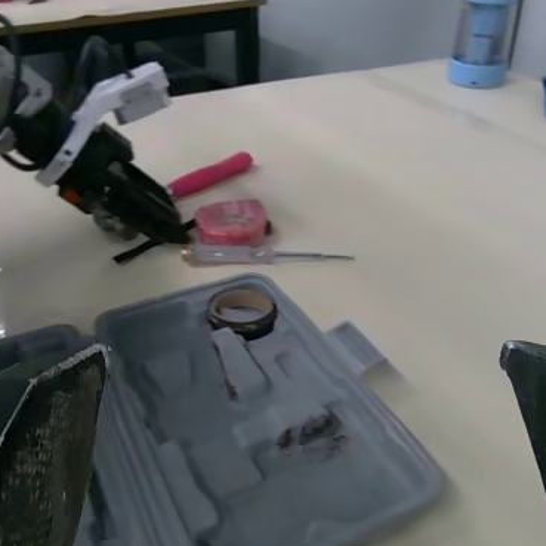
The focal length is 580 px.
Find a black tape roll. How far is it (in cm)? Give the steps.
Position in the image: (241, 298)
Edge pixels: (210, 301), (273, 322)
Span in pixels = √((273 − 210)² + (322 − 301)²) = 66 px
Physical span ≈ 4.3 cm
Distance from the camera = focal length × physical span / span in pixels = 580 × 4.3 / 66 = 37.8 cm
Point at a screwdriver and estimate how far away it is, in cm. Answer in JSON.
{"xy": [199, 253], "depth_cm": 43.4}
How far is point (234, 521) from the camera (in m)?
0.254
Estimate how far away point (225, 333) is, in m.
0.345
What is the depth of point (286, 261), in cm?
44.4
